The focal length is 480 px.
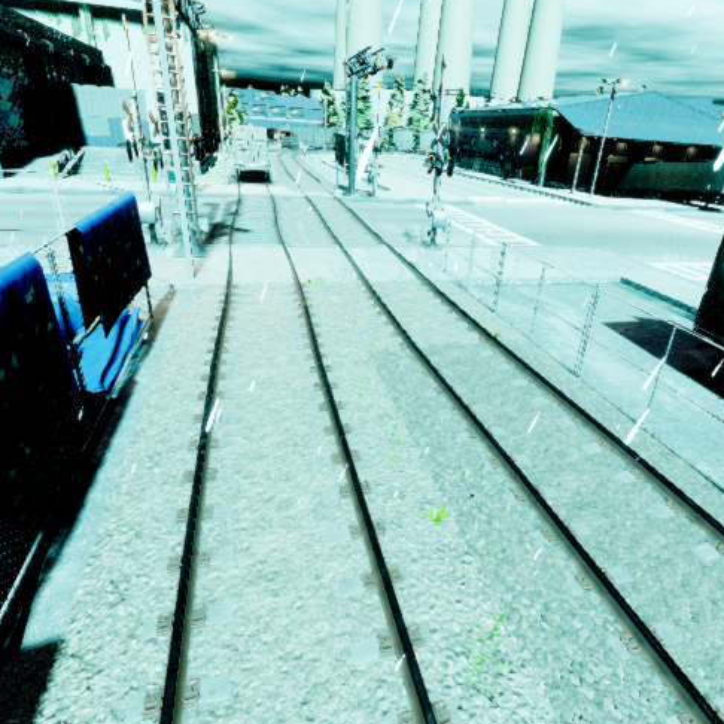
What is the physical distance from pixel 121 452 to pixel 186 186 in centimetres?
1210

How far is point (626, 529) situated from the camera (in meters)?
6.19

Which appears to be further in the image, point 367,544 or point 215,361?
point 215,361

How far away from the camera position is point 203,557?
5.72m

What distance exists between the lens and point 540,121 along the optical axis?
50.5 meters

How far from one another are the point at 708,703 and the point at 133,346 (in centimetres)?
1151

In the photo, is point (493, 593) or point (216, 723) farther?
point (493, 593)

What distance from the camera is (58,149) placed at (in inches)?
1608

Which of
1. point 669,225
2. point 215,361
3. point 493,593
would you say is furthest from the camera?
point 669,225

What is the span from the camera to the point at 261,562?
5.76 metres

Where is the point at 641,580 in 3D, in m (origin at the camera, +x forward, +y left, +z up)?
(5.47, -3.35, -2.61)

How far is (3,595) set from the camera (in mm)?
5465

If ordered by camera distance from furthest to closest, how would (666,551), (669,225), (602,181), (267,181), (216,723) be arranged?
(602,181)
(267,181)
(669,225)
(666,551)
(216,723)

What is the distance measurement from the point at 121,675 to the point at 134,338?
827 cm

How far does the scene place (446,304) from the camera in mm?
14098

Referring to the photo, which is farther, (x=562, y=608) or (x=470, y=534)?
(x=470, y=534)

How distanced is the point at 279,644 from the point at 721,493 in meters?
6.76

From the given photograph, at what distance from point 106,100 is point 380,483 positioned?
51.5 metres

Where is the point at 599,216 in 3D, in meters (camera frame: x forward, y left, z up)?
(34.40, -18.08, 11.04)

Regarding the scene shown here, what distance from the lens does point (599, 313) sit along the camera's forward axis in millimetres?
15342

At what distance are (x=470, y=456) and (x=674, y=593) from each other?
3189mm

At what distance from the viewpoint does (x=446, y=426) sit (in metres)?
8.35

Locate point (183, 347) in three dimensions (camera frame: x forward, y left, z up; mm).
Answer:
(11110, 3936, 333)
